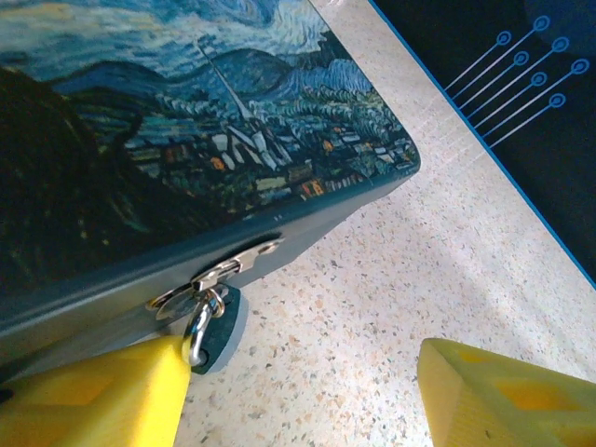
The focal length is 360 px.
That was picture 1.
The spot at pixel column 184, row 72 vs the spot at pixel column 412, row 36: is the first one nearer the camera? Yes.
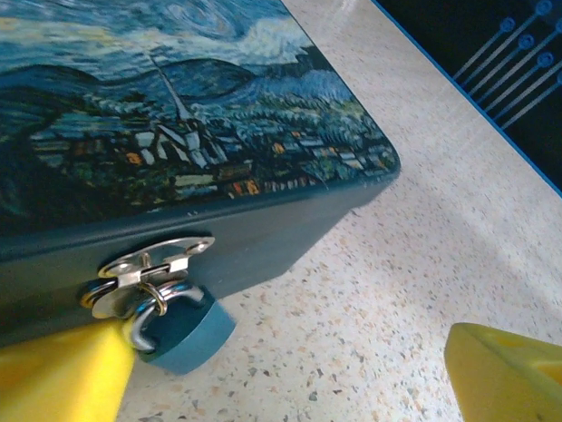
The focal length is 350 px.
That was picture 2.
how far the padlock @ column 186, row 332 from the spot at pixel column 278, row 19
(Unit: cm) Roughly 11.1 centimetres.
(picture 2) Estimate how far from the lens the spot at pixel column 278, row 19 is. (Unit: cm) Roughly 12.9 centimetres.
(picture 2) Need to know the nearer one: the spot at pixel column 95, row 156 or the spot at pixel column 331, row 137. The spot at pixel column 95, row 156.
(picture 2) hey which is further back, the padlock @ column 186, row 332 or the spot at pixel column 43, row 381 The padlock @ column 186, row 332.
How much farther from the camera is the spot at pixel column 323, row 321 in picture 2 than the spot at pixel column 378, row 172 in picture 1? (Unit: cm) 6.0 centimetres.
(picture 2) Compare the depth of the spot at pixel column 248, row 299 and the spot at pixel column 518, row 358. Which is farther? The spot at pixel column 248, row 299.
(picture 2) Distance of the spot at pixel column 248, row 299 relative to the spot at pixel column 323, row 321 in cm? Roughly 3.7 centimetres.
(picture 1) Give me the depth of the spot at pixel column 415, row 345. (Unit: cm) Roughly 18.9 centimetres.
